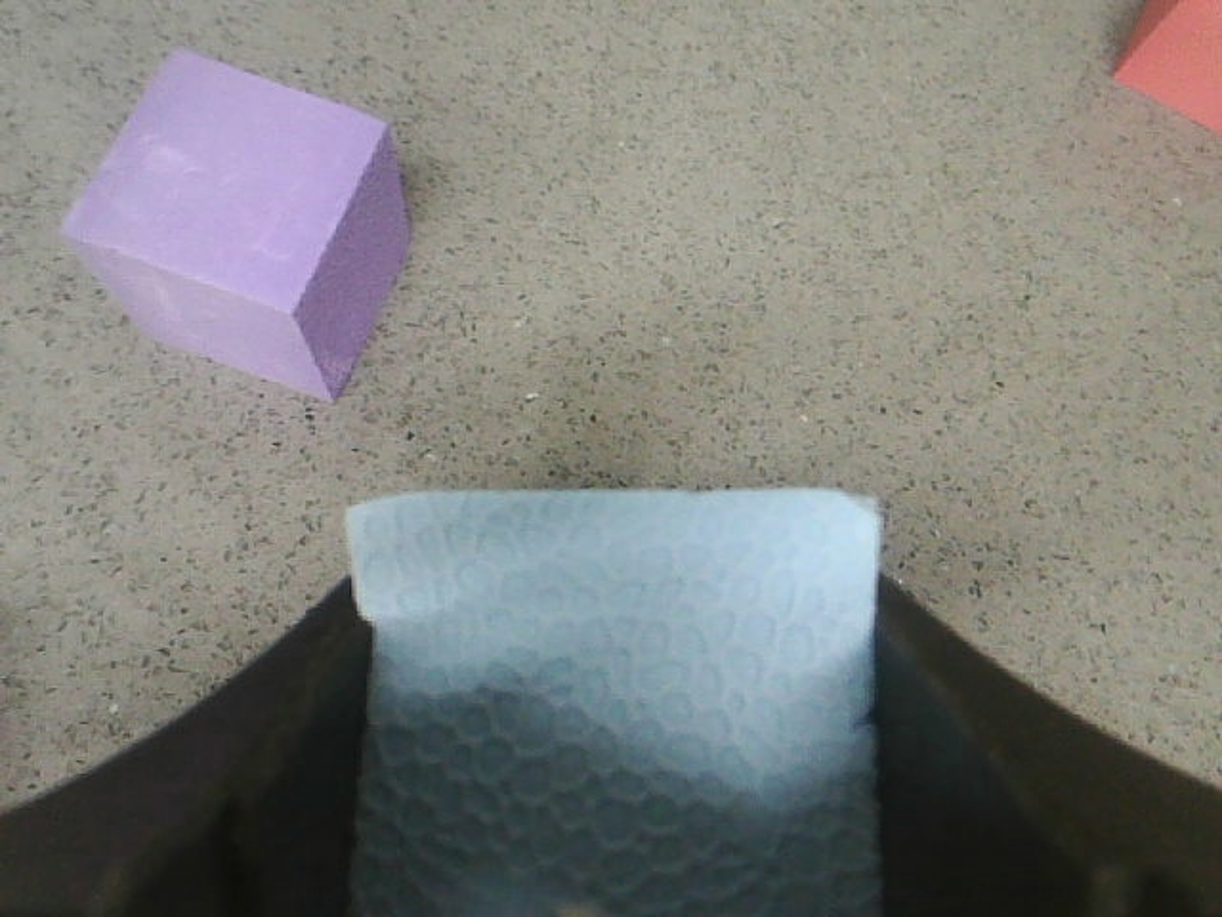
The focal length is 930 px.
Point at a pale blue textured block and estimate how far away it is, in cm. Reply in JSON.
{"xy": [621, 682], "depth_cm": 9.8}
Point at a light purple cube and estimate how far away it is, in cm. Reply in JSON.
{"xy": [239, 218], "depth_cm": 22.9}
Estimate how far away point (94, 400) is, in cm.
27.0
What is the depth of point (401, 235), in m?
0.285
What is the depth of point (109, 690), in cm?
24.4
